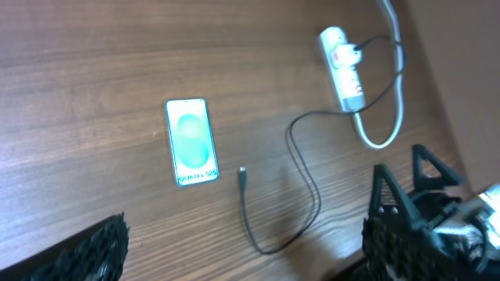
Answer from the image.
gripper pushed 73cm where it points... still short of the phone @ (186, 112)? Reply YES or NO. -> NO
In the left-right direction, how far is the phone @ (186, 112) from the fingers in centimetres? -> left by 11.0
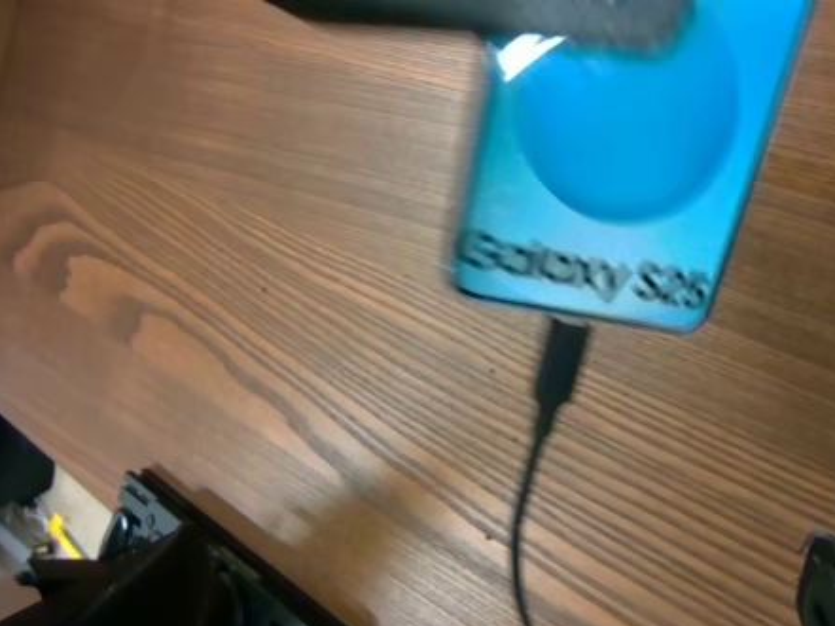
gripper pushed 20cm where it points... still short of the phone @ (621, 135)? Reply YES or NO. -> NO
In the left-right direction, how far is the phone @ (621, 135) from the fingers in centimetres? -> right by 2.6
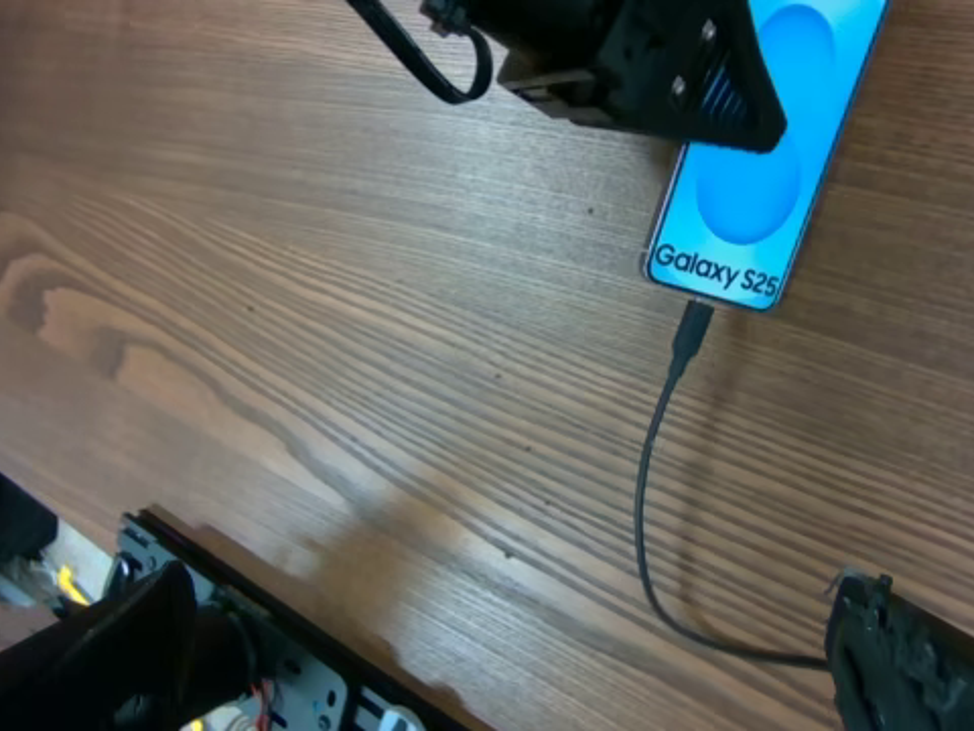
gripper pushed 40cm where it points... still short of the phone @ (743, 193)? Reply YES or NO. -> NO
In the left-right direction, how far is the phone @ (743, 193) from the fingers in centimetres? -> right by 10.0
